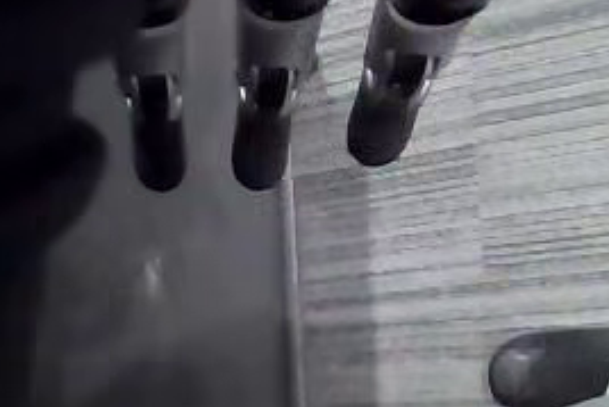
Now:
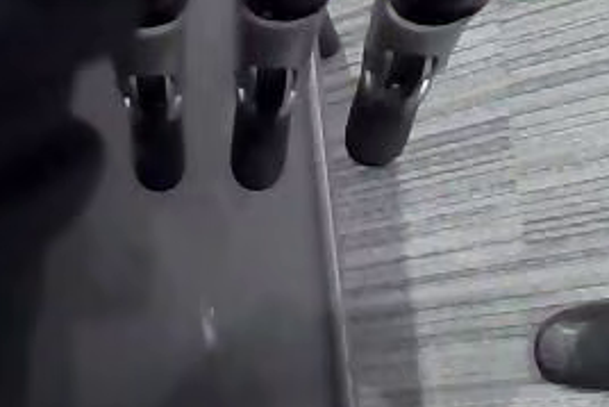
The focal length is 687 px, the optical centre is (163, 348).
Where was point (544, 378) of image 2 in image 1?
[496, 400]
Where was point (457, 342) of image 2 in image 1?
[415, 359]
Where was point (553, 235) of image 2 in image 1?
[511, 261]
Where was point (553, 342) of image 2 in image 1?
[507, 365]
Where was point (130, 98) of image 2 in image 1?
on the gripper
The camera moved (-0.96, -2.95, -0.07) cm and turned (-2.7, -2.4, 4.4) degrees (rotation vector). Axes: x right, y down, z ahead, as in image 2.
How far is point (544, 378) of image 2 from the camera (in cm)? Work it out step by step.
In image 1: (496, 400)
Lens distortion: small
With the camera's turn undone = (496, 400) rotated by (2.7, 2.4, -4.4) degrees = (534, 341)
Shift in y = 341 - 378 = -37 px
Pixels from centre = 341 - 348 = -7 px
Depth = (focal length * move down - pixels from centre * move ahead) / shift = (687 * (-2.95) - (-7) * (-0.07)) / (-37) = (-2026.65 - 0.49) / (-37) = -2027.14 / (-37) = 54.8 cm
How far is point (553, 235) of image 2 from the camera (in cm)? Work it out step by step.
In image 1: (511, 261)
Lens distortion: small
With the camera's turn undone = (511, 261) rotated by (2.7, 2.4, -4.4) degrees = (542, 197)
Shift in y = 197 - 235 = -38 px
Pixels from centre = 197 - 348 = -151 px
Depth = (focal length * move down - pixels from centre * move ahead) / shift = (687 * (-2.95) - (-151) * (-0.07)) / (-38) = (-2026.65 - 10.57) / (-38) = -2037.22 / (-38) = 53.6 cm
